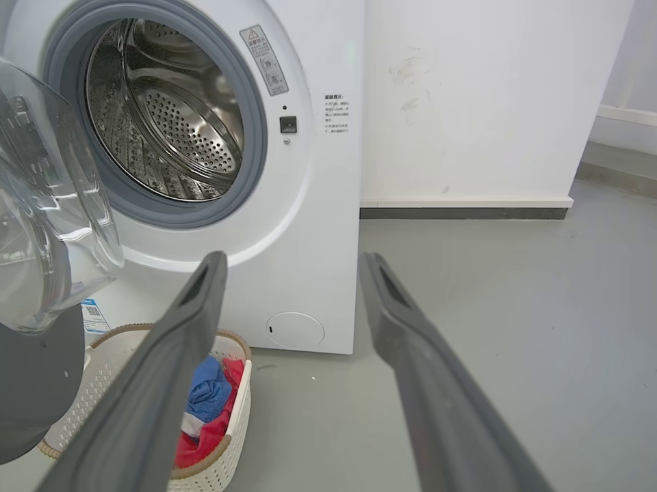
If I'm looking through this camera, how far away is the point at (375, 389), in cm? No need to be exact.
Around 66 cm
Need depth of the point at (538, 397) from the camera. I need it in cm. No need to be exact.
Around 65 cm
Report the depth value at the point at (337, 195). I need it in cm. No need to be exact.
Around 48 cm
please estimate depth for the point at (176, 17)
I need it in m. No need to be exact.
Around 0.38 m
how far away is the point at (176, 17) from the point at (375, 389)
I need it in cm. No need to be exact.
Around 67 cm
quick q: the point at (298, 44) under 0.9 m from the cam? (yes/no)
Yes
